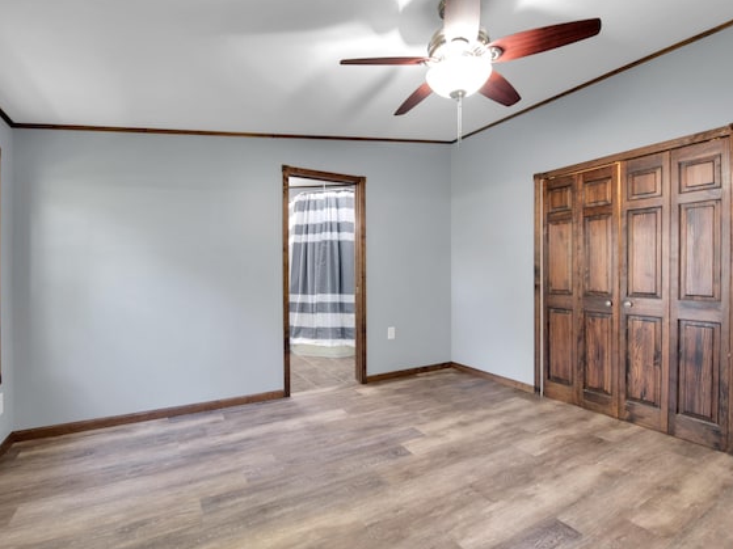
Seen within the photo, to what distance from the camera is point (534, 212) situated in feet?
10.7

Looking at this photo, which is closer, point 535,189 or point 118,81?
point 118,81

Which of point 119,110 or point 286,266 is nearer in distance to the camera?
point 119,110

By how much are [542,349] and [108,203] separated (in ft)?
11.7

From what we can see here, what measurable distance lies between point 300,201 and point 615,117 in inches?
139

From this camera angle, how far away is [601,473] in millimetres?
2103

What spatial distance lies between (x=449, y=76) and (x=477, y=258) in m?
2.44

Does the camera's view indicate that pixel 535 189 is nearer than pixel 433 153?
Yes

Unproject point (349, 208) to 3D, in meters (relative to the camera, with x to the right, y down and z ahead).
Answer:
(-0.23, -0.85, 5.00)

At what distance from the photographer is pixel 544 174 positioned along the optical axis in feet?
10.4

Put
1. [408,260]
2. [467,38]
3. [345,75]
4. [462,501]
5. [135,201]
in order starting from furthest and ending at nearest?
[408,260] > [135,201] > [345,75] > [462,501] > [467,38]

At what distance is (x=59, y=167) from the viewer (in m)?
2.61

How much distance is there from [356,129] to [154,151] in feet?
5.29

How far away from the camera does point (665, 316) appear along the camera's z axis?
252 centimetres

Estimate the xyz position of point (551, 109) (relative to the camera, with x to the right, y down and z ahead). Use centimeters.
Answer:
(143, -129, 309)

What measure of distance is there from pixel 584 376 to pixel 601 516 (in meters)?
1.40

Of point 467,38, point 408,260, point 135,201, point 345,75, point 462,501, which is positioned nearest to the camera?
point 467,38

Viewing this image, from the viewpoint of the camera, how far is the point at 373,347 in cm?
371

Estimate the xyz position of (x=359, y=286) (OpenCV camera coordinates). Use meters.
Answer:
(-0.07, 0.11, 3.66)

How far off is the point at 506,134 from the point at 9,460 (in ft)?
14.1

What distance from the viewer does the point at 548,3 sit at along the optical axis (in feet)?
5.87

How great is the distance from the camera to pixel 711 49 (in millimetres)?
2268

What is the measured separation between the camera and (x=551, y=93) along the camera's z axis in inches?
113
